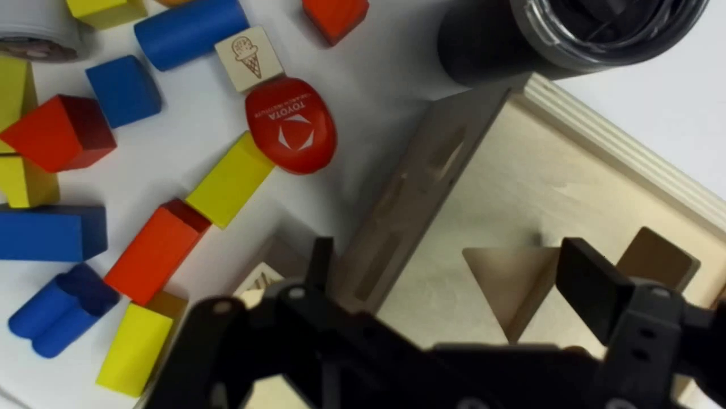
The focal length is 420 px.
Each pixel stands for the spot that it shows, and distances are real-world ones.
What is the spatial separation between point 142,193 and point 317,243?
0.18 m

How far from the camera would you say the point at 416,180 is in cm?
21.1

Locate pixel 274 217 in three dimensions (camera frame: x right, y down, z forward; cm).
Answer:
(-6.2, 0.8, 28.2)

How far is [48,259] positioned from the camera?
0.24 meters

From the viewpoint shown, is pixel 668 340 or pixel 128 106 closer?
pixel 668 340

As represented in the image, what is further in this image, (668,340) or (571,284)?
(571,284)

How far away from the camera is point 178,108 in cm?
26.3

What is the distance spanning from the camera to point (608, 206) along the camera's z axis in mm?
169

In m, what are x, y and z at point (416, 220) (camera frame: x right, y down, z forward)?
(0.021, 0.006, 0.175)

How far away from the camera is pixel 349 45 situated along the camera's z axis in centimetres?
26.9

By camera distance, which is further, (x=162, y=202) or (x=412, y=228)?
(x=162, y=202)

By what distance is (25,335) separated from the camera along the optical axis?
9.55 inches

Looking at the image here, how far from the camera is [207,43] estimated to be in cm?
24.1

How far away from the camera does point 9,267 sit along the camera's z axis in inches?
10.61

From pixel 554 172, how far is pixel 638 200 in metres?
0.04

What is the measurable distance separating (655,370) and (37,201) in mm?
298

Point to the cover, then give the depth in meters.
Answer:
[482,188], 0.159 meters

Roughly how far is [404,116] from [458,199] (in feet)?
0.45
